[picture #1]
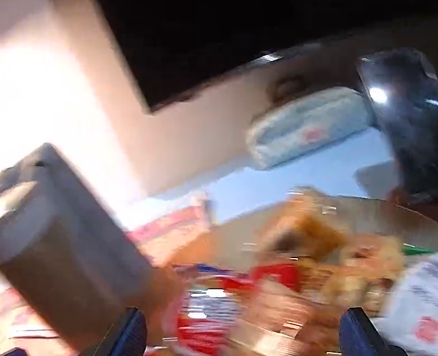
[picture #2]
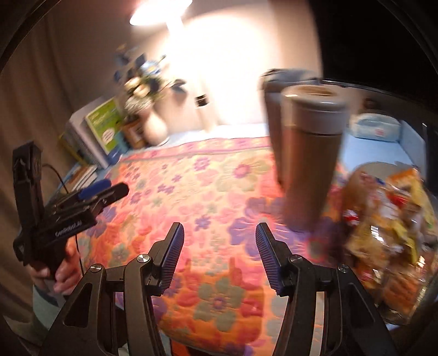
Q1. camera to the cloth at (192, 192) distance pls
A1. 36.3 cm

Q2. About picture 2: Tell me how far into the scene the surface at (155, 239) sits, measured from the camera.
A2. 29.1 cm

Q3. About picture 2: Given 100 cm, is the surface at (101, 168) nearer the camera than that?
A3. Yes

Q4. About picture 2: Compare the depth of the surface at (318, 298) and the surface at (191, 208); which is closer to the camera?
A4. The surface at (318, 298)

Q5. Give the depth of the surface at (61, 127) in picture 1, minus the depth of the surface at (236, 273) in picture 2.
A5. 35.5 cm

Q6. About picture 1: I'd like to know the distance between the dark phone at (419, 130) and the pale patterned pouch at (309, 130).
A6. 23.4 cm

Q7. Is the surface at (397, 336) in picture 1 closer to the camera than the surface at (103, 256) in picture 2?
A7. Yes

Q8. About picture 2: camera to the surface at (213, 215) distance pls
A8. 30.3 cm

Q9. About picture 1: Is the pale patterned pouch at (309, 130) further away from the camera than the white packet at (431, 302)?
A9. Yes

